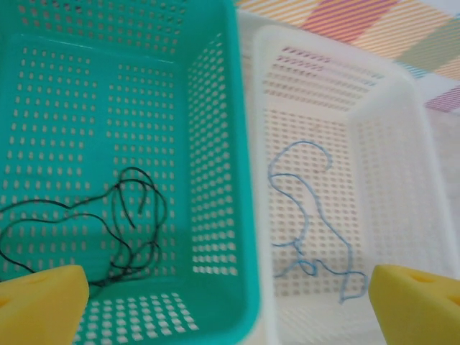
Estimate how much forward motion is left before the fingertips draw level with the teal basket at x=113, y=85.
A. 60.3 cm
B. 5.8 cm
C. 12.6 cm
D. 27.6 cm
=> D
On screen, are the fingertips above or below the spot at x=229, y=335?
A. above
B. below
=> A
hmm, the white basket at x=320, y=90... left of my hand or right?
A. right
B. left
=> A
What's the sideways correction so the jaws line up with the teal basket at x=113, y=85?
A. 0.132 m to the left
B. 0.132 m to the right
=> A
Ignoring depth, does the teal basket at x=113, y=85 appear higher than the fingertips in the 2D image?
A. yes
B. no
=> A
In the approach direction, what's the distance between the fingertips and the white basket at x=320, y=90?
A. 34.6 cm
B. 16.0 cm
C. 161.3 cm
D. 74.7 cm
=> A
